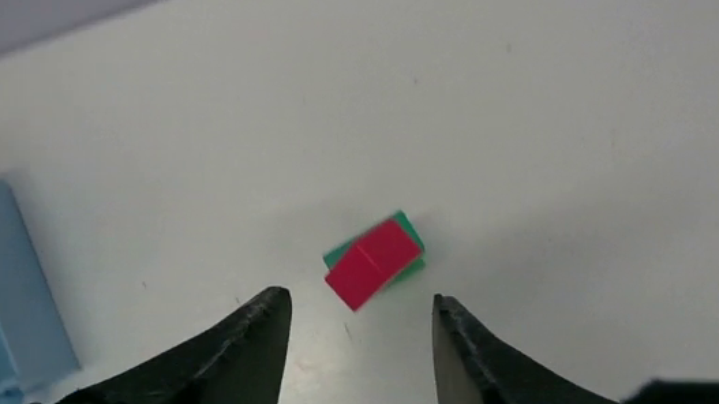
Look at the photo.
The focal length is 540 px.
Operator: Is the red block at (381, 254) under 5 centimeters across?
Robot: yes
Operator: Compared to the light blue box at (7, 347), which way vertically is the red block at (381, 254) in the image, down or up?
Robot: up
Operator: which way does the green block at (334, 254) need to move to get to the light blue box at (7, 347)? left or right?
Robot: left
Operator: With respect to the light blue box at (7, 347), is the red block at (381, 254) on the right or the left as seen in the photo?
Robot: right
